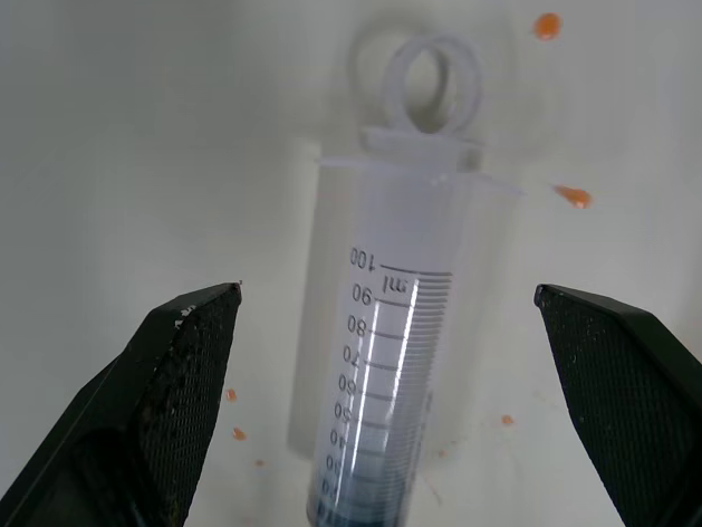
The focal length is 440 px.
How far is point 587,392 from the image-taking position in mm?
83

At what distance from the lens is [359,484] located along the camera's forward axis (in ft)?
0.482

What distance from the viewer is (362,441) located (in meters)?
0.146

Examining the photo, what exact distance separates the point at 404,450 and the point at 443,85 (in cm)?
12.1

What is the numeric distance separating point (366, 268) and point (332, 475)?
7.3 centimetres

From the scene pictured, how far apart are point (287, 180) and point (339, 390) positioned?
75 mm

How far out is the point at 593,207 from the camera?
150mm

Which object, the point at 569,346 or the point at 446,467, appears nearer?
the point at 569,346

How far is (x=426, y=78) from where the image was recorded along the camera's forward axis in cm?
14.0

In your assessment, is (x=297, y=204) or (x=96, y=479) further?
(x=297, y=204)

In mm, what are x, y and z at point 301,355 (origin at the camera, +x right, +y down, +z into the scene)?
(-19, 37, 175)

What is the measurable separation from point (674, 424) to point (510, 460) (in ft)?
0.425

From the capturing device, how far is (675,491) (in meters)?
0.062

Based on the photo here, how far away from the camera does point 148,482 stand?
0.060 metres

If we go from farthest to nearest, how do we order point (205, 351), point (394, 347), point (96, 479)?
point (394, 347)
point (205, 351)
point (96, 479)

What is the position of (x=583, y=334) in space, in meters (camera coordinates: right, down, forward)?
(0.045, 0.014, 0.085)

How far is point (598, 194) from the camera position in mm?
149
